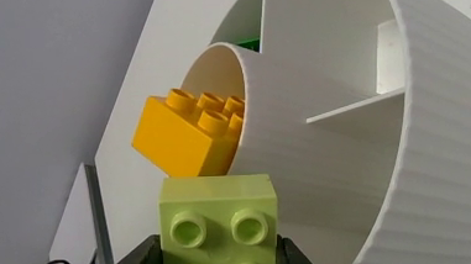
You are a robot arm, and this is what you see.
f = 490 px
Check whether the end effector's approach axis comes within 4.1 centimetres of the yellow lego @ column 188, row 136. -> Yes
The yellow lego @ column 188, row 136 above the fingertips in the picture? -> Yes.
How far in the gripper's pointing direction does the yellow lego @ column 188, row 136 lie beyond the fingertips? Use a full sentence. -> The forward offset of the yellow lego @ column 188, row 136 from the gripper's fingertips along the approach axis is 1.1 inches.
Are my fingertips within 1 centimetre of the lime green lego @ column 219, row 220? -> No
